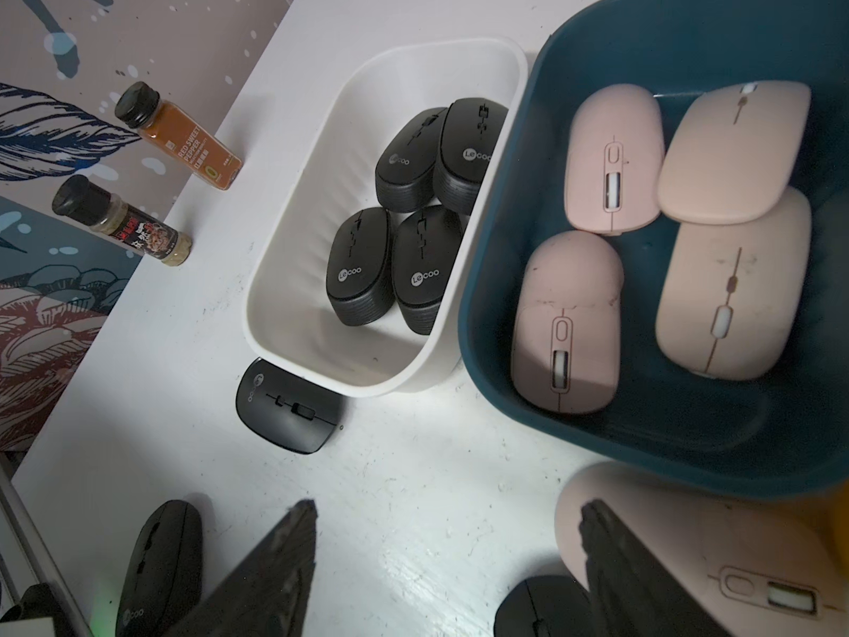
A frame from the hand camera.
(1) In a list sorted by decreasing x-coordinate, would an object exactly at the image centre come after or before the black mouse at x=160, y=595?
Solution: before
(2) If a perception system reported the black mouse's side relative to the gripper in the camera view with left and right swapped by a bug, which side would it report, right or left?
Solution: right
